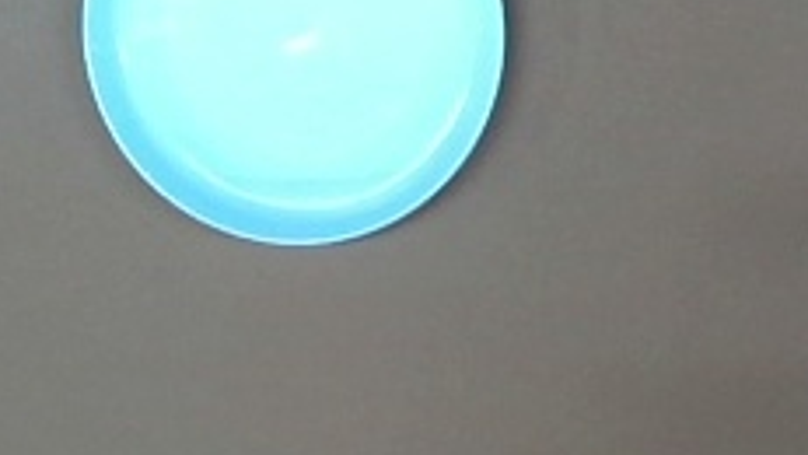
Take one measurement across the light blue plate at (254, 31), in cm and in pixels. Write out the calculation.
Real size ≈ 18.3 cm
Endpoints: (85, 31), (501, 31)
Size in the image = 501 - 85 = 416 px
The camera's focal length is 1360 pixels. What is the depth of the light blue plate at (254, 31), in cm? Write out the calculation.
Distance = focal length × real size / size in the image = 1360 × 18.3 / 416 = 59.8 cm
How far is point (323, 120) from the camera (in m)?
0.613
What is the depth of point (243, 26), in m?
0.605
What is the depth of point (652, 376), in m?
0.636
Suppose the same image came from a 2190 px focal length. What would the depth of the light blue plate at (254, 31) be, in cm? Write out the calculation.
Distance = focal length × real size / size in the image = 2190 × 18.3 / 416 = 96.3 cm
